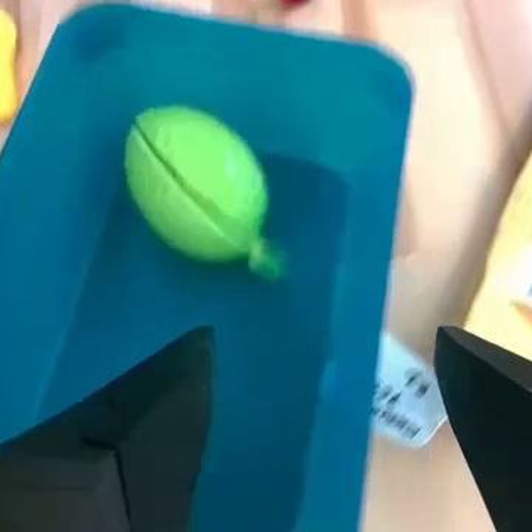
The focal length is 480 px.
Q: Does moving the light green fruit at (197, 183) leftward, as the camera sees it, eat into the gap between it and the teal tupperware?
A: yes
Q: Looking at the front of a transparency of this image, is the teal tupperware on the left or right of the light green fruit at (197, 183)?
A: left
